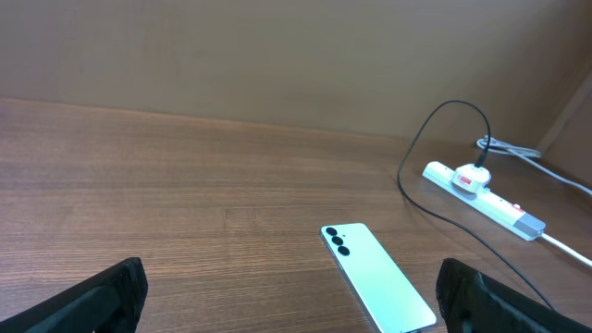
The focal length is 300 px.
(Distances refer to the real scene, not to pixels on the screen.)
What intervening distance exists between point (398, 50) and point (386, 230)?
41.2cm

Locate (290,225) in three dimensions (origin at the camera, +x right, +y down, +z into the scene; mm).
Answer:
(-7, 73, 378)

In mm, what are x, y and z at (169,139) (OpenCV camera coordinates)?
(-210, -47, 495)

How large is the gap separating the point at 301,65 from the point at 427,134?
1.311 ft

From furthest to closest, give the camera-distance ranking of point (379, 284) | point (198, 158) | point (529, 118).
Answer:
point (529, 118)
point (198, 158)
point (379, 284)

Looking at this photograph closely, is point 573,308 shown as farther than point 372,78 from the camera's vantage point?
No

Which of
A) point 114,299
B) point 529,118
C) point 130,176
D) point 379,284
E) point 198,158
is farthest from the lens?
point 529,118

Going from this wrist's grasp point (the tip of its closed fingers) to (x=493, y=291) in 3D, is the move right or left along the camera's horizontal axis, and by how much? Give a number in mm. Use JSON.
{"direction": "right", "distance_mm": 48}

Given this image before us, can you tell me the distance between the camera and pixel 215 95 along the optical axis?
585 mm

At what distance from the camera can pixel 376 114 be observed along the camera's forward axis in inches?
27.82

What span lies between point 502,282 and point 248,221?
1.078 feet

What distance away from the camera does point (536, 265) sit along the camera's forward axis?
1.380ft

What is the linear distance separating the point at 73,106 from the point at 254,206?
39.0 cm

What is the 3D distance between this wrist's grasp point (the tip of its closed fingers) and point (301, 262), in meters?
0.24

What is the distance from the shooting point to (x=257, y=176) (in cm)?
45.7

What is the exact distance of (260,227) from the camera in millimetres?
363

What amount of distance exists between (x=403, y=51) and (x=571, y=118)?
1.908 feet

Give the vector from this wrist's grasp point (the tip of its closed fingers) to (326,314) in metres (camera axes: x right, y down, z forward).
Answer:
(0.029, 0.104, 0.185)

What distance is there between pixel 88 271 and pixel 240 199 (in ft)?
0.60

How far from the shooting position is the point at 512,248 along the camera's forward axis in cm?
44.4

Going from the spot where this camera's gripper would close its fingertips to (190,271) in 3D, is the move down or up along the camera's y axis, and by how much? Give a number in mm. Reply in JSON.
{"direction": "down", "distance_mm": 66}

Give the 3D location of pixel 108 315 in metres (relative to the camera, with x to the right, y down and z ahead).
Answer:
(-0.049, 0.038, 0.077)

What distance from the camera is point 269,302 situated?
27.8 cm

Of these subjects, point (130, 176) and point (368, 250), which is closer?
point (368, 250)

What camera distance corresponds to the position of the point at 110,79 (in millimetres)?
522

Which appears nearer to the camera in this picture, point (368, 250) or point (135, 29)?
point (368, 250)

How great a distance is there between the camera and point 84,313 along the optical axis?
6.7 cm
